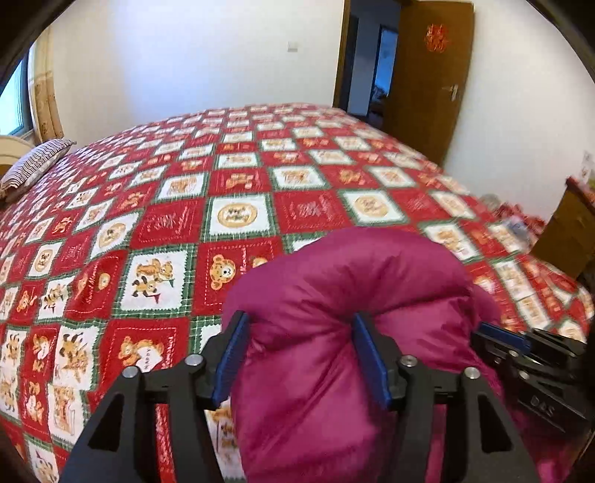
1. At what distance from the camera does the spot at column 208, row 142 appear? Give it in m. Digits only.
0.508
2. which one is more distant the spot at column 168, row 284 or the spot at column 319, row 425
spot at column 168, row 284
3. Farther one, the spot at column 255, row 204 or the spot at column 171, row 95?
spot at column 171, row 95
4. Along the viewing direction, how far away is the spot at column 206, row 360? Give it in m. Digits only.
0.075
